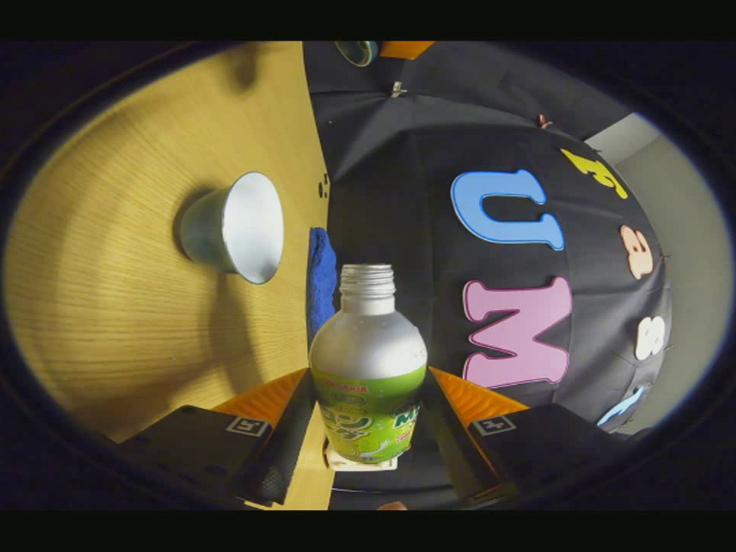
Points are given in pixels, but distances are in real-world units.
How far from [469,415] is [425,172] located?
2.237 ft

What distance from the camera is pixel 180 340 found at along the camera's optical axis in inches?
3.92

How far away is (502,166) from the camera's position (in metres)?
0.52

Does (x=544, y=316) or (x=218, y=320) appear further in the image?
(x=544, y=316)

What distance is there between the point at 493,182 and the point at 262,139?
0.58m

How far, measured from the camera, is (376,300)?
0.379 feet

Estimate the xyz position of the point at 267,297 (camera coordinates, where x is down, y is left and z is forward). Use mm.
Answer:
(26, 115, 249)

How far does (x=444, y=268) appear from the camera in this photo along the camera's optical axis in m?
0.54

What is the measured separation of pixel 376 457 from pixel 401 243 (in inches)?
21.11

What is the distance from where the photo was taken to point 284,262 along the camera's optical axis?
12.10 inches

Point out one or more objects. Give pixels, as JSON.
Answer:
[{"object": "teacup", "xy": [236, 226]}, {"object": "green-labelled silver water bottle", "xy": [368, 345]}, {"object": "lid", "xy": [357, 50]}]

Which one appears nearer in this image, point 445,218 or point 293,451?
point 293,451

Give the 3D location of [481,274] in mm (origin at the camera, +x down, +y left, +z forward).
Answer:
(-8, -273, 515)

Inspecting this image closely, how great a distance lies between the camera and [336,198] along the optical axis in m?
0.67

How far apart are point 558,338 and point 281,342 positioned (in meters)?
0.66

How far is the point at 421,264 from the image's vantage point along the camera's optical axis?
0.56m

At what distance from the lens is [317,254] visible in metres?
0.44

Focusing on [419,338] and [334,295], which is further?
[334,295]
